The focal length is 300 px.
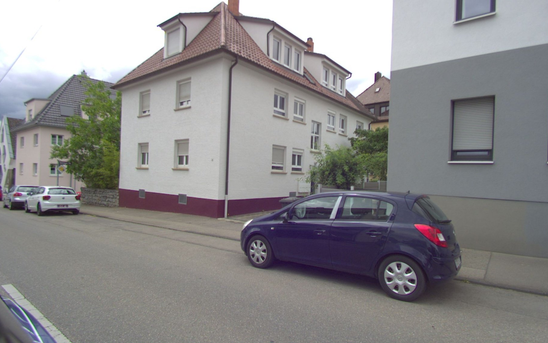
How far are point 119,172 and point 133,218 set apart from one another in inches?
248

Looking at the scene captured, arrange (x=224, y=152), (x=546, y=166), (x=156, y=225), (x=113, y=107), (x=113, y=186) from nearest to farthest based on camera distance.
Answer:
(x=546, y=166) → (x=156, y=225) → (x=224, y=152) → (x=113, y=186) → (x=113, y=107)

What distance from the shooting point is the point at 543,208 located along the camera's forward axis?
6.22 metres

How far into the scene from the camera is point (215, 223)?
11707mm

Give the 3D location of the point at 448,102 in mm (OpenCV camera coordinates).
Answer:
(4185, -1605, 7280)

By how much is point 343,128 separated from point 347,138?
0.81 meters

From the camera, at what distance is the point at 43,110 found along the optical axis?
3127cm

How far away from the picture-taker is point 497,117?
685cm

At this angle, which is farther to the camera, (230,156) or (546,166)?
(230,156)

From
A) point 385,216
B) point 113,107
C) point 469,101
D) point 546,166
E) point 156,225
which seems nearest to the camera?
point 385,216

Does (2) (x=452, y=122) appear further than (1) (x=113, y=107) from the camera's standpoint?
No

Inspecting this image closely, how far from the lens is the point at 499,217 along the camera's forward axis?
666 centimetres

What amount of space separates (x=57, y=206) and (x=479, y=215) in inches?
672

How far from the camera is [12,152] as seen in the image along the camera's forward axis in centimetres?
3870

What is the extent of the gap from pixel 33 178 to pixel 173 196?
82.8 feet

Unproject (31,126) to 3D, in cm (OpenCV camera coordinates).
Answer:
(-2372, -431, 2909)

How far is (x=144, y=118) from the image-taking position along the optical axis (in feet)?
55.2

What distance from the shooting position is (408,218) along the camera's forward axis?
413 cm

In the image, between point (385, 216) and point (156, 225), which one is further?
point (156, 225)

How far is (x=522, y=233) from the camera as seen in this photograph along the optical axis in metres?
6.42

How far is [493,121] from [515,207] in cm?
191

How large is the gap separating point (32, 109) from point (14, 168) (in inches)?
487

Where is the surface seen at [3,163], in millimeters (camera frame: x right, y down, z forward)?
(-36623, -1042, 40131)
